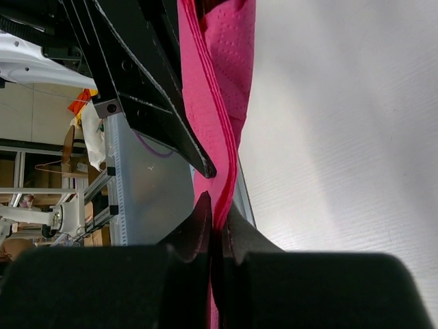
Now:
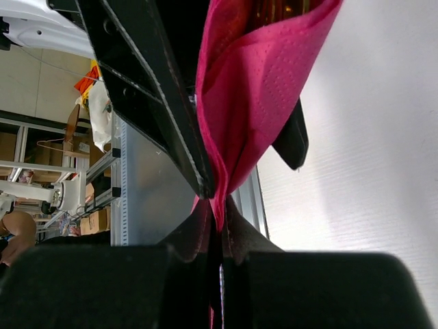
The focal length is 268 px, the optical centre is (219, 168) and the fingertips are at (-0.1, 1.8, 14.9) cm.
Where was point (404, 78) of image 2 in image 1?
[367, 81]
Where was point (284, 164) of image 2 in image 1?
[269, 170]
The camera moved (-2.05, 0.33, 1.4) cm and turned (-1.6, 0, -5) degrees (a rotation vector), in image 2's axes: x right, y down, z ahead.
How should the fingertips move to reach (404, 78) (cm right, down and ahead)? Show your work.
In image 1: (367, 81)
Lens distortion: small
Without the rotation = (367, 81) rotated by (1.6, 0, 5) degrees = (376, 86)
Parallax in x = 376 - 404 = -28 px
Pixels from centre = 376 - 219 = 157 px
Depth = (focal length * move right - pixels from centre * move ahead) / parallax = (268 * (-2.05) - 157 * 1.4) / (-28) = (-549.4 - 219.8) / (-28) = -769.2 / (-28) = 27.5 cm
Right of the camera: about 19.2 cm
Down from the camera: about -9.3 cm
From the fingertips = (right, down, depth) - fingertips = (19.2, -9.3, 27.5) - (-0.1, 1.8, 14.9) = (19.3, -11.1, 12.6) cm
Between the fingers? no
